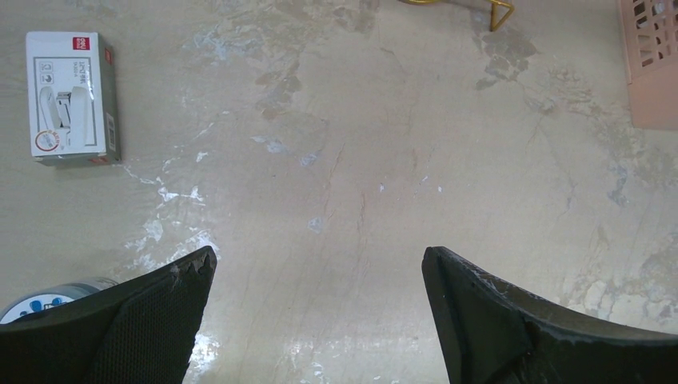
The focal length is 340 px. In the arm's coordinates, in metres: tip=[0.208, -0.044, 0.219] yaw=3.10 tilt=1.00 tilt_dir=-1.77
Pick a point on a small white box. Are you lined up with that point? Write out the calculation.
Small white box: at (73, 96)
Going straight down, the gripper lands at: (286, 249)
Offset right in the picture ≈ -0.185 m
Offset up in the picture ≈ 0.128 m
Picture right, in the arm's axes = (cos(yaw), sin(yaw)) = (cos(3.10), sin(3.10)) = (-0.999, 0.042)
Picture up, in the arm's axes = (-sin(yaw), cos(yaw)) = (-0.042, -0.999)
Move = offset right × picture right + offset up × picture up = -0.185 × (-0.999, 0.042) + 0.128 × (-0.042, -0.999) = (0.179, -0.136) m
New position = tip + move = (0.208, -0.044) + (0.179, -0.136) = (0.387, -0.180) m
Length of the move = √(0.179² + (-0.136)²) = 0.225 m
Lined up (within 0.02 m)? 0.225 ≥ 0.02, so no
